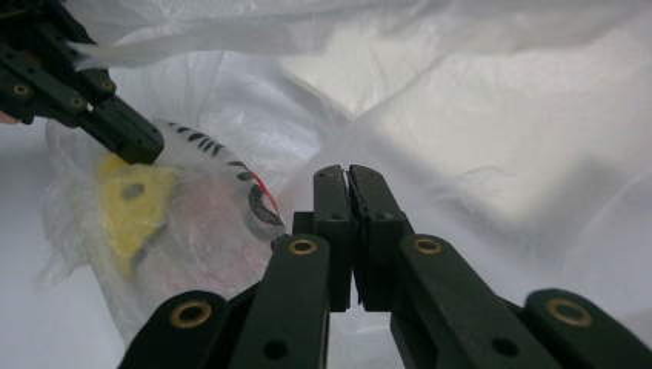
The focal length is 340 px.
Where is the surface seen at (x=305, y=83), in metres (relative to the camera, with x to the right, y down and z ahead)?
(-0.019, -0.094, 0.314)

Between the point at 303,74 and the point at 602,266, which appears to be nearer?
the point at 602,266

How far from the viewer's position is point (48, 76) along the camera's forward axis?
17.8cm

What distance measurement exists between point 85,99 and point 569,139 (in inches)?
12.70

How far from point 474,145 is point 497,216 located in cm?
5.9

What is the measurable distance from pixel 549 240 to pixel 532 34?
20.2 cm

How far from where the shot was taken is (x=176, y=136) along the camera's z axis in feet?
0.716

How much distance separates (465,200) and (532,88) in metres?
0.122

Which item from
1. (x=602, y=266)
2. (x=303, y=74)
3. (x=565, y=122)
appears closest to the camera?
(x=602, y=266)

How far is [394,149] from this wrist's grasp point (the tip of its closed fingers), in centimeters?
15.7

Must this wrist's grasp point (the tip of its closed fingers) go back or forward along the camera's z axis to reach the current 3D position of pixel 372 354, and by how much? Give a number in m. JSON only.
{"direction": "forward", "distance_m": 0.073}

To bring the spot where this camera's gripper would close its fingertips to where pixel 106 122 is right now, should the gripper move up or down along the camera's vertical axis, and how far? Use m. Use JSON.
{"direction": "up", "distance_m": 0.042}

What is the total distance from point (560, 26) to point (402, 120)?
0.554 feet

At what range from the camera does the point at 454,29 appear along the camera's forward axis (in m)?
0.320

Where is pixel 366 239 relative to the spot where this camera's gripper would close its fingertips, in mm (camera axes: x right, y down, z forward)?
(1, 6, -35)

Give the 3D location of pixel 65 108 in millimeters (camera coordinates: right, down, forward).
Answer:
(-139, -40, 177)

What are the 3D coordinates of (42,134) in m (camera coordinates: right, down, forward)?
(-0.293, -0.051, 0.343)

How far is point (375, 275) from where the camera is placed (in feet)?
0.253

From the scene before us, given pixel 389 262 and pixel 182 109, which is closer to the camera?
pixel 389 262

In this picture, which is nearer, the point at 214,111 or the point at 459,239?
the point at 459,239

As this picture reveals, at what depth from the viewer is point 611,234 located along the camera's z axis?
199mm

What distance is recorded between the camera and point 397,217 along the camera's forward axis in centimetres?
7.7

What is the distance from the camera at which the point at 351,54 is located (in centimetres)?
32.2

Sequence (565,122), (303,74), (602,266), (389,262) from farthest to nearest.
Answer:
(303,74) → (565,122) → (602,266) → (389,262)

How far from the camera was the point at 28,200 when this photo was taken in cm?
29.5

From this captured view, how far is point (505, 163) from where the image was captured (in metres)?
0.235

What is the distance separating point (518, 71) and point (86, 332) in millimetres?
380
